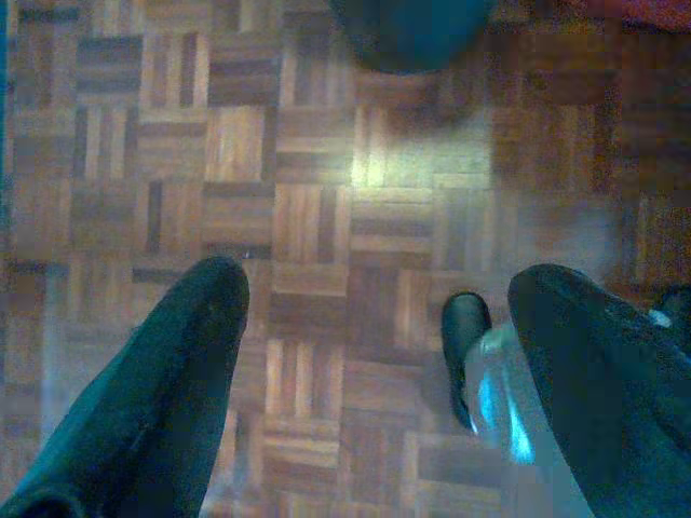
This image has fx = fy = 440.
Checking: how far is the parquet floor at (324, 216) from my camera right now? Use cm.

67.1

For this image, is the point at (302, 51) less than 37 centimeters away from the camera? Reply YES or NO.

NO

Find the distance between the point at (69, 338) and the parquet floor at (324, 216). Use cm.

50.2

Checking: how far is the point at (536, 81) from my camera right now? Use cm.

61.7

Quick one: the point at (69, 338) nearer the lens than the point at (507, 77)? Reply YES or NO.

NO

